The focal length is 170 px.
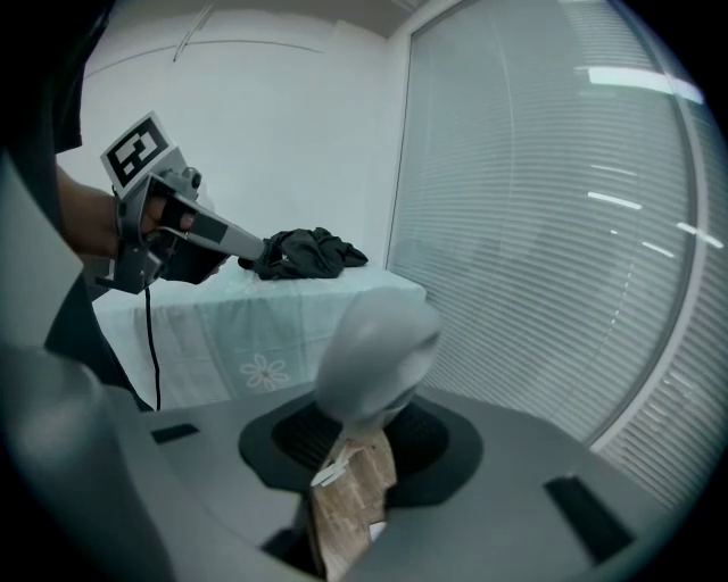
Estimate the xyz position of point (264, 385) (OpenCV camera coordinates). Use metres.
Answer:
(-0.335, 0.315, 0.482)

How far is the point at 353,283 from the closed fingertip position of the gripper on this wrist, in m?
0.494

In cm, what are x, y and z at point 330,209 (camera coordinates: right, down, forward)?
(-20.5, -48.3, 94.8)

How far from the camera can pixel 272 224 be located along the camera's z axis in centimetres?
83.8

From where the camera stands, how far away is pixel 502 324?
1.460 ft

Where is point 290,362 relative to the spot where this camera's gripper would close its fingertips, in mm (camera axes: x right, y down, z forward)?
(-230, 173, 393)

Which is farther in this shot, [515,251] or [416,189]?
[416,189]

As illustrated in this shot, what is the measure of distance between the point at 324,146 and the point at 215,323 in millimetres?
1021

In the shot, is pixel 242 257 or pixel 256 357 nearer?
pixel 242 257

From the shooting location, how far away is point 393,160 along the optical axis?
0.774 metres

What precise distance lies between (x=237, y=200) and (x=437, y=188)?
3.172 ft

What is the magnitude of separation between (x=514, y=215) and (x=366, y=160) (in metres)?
0.905

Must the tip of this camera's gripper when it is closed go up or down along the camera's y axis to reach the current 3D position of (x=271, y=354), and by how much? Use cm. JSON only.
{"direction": "down", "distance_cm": 13.5}

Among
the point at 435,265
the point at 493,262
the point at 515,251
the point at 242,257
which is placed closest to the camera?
the point at 242,257

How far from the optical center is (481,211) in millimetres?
473

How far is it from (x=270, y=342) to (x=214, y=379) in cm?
23.1

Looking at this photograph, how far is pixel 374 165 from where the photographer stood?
902mm

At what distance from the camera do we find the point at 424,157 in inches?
24.79

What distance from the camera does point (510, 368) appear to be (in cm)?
41.3

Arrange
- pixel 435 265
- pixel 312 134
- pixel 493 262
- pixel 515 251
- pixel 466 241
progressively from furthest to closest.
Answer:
pixel 312 134
pixel 435 265
pixel 466 241
pixel 493 262
pixel 515 251

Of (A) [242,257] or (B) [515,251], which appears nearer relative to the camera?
(A) [242,257]

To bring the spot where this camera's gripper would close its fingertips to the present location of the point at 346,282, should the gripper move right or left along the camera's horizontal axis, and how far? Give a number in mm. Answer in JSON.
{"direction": "left", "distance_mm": 59}

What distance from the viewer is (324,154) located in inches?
31.95

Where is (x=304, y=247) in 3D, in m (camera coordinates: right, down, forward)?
(-0.229, -0.166, 0.614)

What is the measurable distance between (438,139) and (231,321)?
3.251ft

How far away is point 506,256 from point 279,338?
0.713 m

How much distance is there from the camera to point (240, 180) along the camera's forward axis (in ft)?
2.236
